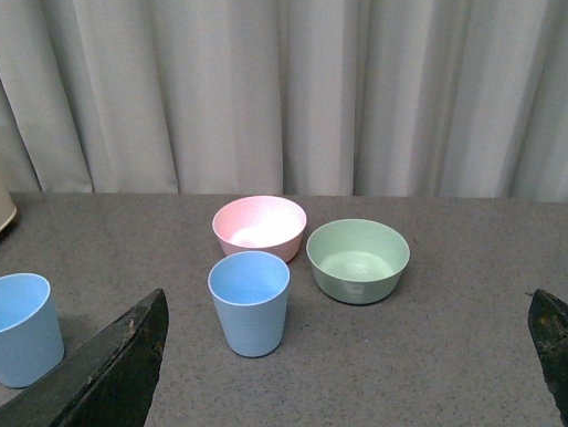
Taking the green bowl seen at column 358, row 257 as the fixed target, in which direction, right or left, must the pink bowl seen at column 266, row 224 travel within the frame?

right

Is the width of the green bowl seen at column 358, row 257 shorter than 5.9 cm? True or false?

false

